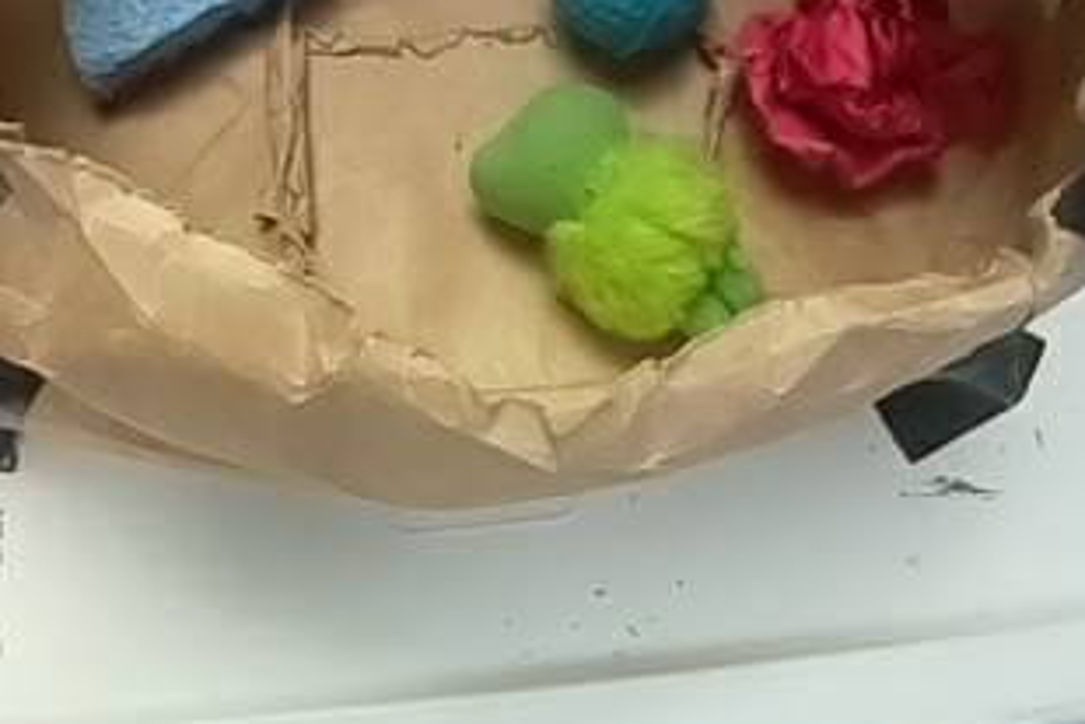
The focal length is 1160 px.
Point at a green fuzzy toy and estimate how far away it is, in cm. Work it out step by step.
Pixel: (635, 218)
Opposite edges: (558, 282), (694, 155)
Size in the image = sqrt((694 - 558)**2 + (282 - 155)**2) = 186 px
Real size ~ 4.1 cm
Distance = focal length * real size / size in the image = 1160 * 4.1 / 186 = 25.6 cm
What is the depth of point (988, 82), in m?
0.259
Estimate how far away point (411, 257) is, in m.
0.284
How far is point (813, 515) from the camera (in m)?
0.277
